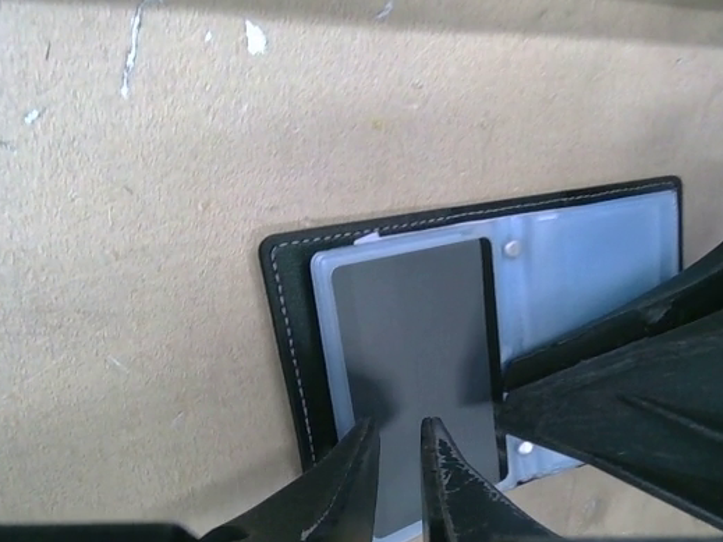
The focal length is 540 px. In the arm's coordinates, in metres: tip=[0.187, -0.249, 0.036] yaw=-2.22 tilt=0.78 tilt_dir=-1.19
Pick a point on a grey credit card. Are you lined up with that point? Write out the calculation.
Grey credit card: pixel (417, 330)
Where the gripper would land if lowered straight down: (376, 413)
Gap right in the image ~ 0.013 m
Gap up in the image ~ 0.024 m
Image right, in the arm's axes = (cos(yaw), sin(yaw)) = (cos(-2.22), sin(-2.22)) = (-0.605, -0.797)
Image up, in the arm's axes = (-sin(yaw), cos(yaw)) = (0.797, -0.605)
Move = gap right * image right + gap up * image up = 0.013 * (-0.605, -0.797) + 0.024 * (0.797, -0.605) = (0.011, -0.025) m
Goal = tip + move = (0.187, -0.249) + (0.011, -0.025) = (0.198, -0.274) m
Length of the move = sqrt(0.011**2 + (-0.025)**2) = 0.027 m
Lined up (within 0.02 m)? 0.027 >= 0.02, so no
